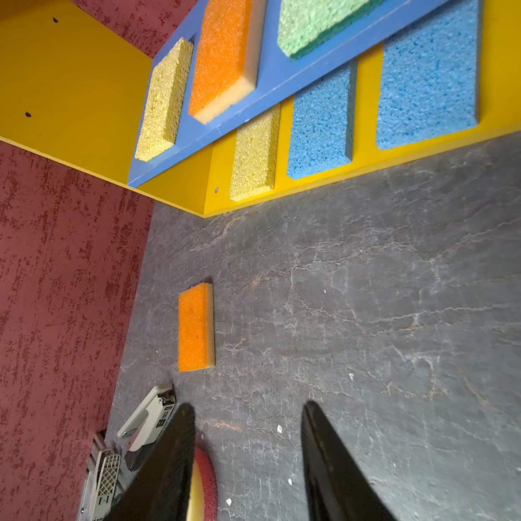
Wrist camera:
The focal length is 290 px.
What is the distance between the camera and the pale yellow sponge at (168,78) in m? Just the number.
Answer:
0.337
Before approaching the pale yellow sponge at (168,78), how far must I move horizontally and vertically to be lined up in m? Just the number. Use signs: + is right and down.
Answer:
[-0.088, -0.107]
How far must the fingertips go to be at the orange sponge at (197,299) in m? Just the number.
Answer:
0.361
